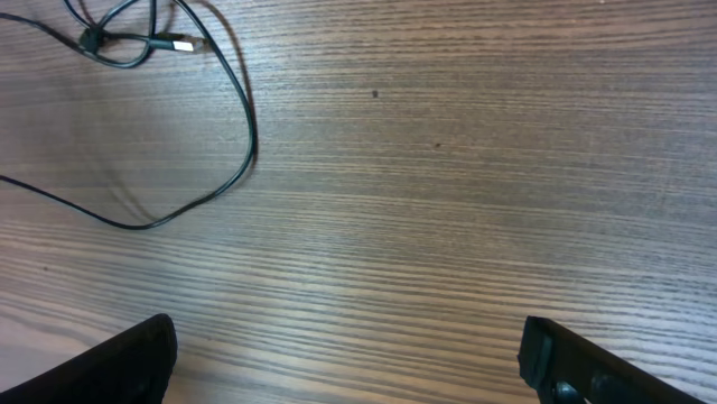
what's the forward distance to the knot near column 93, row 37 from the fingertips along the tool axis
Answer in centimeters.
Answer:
18.2
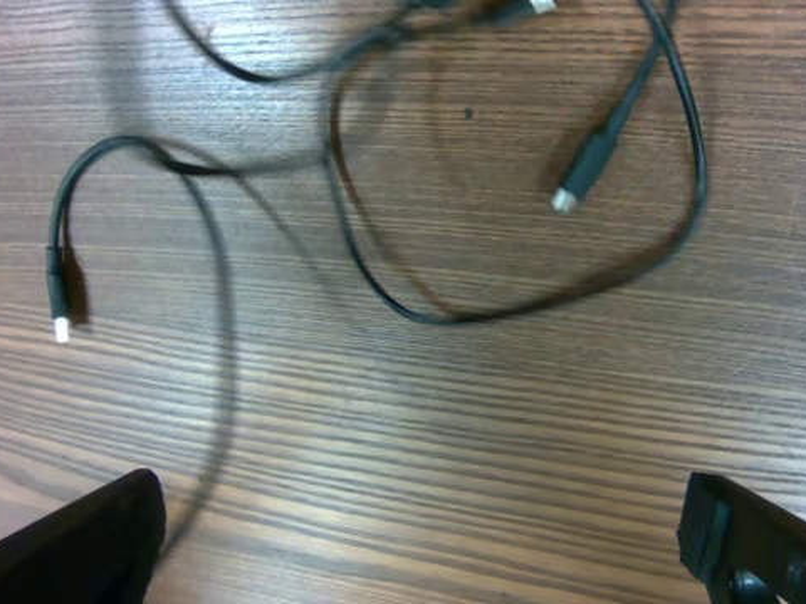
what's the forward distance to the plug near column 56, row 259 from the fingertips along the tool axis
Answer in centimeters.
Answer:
18.2
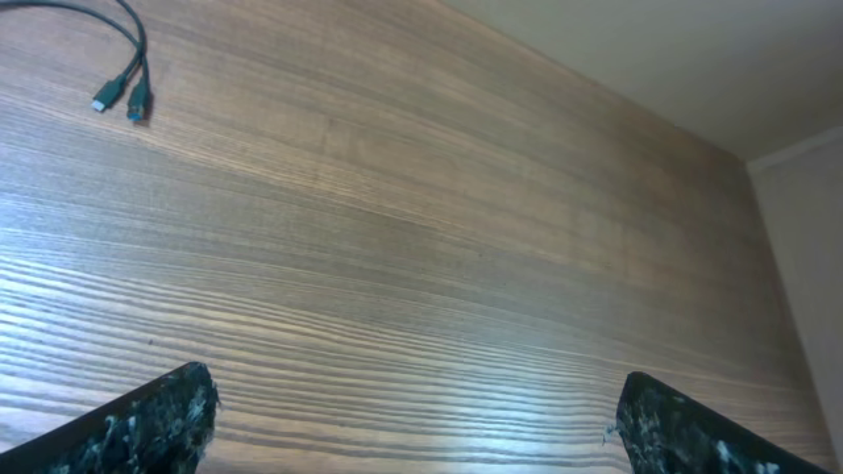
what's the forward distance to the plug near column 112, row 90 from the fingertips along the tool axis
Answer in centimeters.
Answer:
32.7
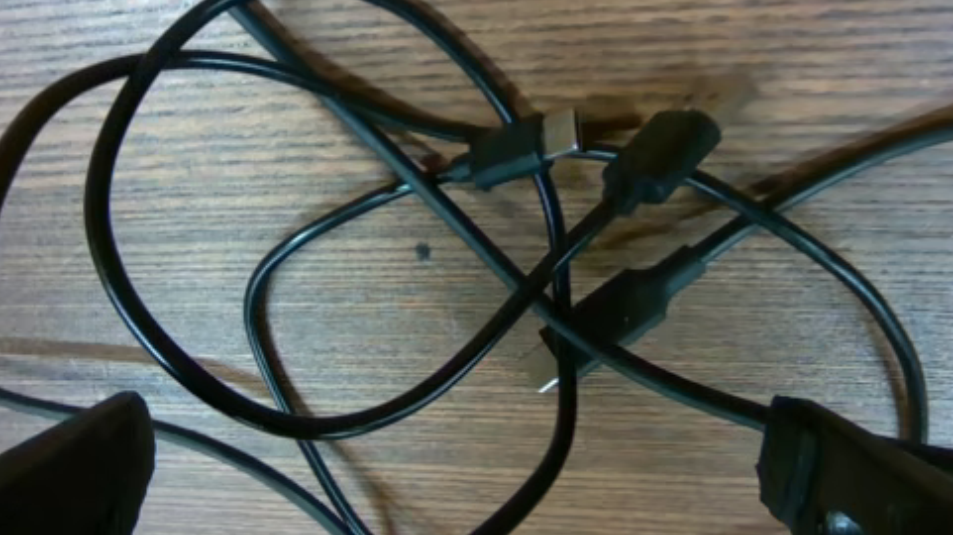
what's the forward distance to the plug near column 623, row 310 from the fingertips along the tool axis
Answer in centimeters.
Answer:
3.5
